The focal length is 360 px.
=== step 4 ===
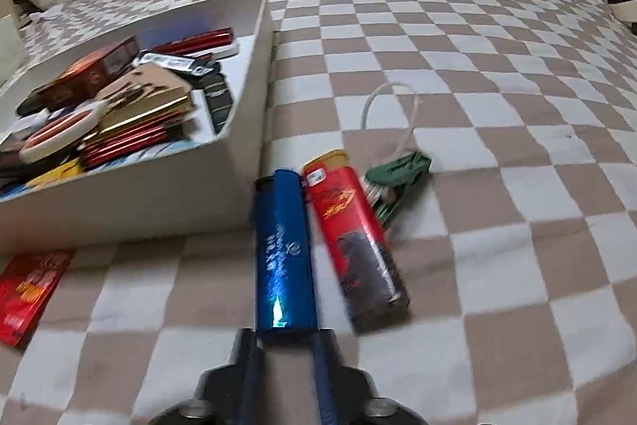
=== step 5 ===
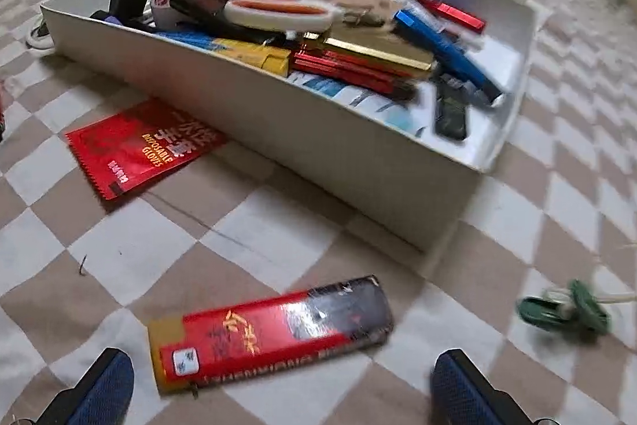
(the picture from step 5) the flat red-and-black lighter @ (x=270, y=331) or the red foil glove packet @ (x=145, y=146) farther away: The red foil glove packet.
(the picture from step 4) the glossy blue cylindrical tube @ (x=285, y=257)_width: 2.1 cm.
